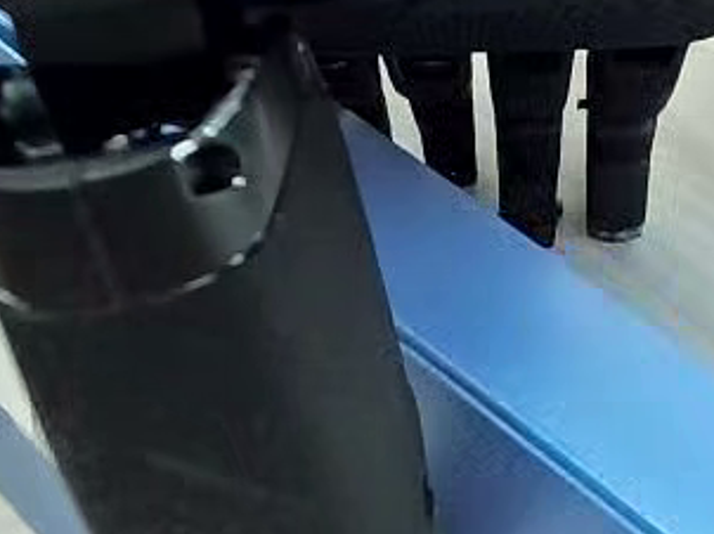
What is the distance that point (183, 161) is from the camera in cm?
4.9

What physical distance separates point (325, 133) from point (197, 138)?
14 millimetres

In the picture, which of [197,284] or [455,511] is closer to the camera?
[197,284]

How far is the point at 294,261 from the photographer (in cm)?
5.6

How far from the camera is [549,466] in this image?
0.249 feet

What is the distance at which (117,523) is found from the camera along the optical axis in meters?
0.066

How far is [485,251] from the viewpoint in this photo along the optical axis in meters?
0.091

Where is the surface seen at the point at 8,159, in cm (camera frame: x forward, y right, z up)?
(5.7, -2.5, 0.8)

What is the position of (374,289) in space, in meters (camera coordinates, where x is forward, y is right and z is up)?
(0.066, 0.002, -0.002)

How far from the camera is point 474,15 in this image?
65mm

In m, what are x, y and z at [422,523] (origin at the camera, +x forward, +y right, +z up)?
(0.077, 0.007, -0.027)

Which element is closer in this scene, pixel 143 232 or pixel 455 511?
pixel 143 232

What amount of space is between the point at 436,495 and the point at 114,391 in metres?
0.044

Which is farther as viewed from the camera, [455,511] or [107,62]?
[455,511]

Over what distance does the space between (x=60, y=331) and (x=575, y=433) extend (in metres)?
0.052

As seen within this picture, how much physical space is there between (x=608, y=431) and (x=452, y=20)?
0.047 metres

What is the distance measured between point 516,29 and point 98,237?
4.5 centimetres

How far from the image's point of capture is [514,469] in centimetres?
7.9

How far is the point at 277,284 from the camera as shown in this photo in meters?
0.056

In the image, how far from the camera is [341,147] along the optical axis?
2.48 inches
